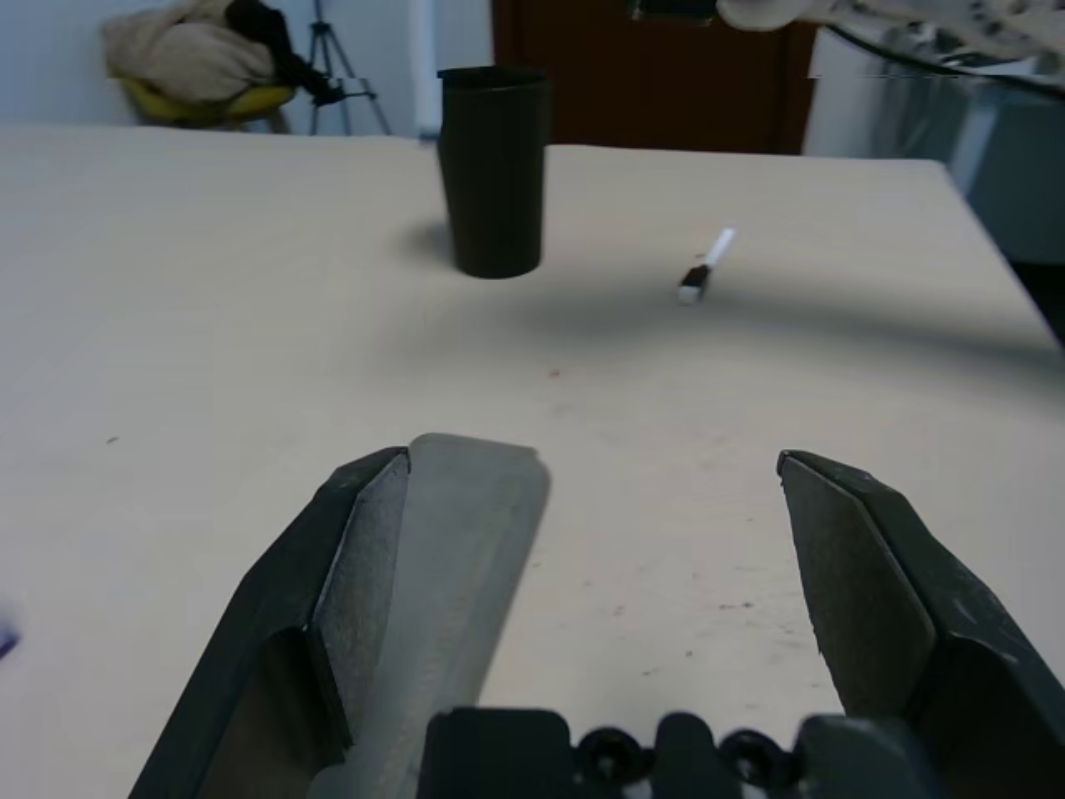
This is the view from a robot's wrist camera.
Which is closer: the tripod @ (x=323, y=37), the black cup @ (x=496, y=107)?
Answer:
The black cup.
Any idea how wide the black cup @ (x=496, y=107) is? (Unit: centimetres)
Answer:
6.0 centimetres.
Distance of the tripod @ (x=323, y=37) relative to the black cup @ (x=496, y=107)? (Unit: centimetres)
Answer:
197.7 centimetres.
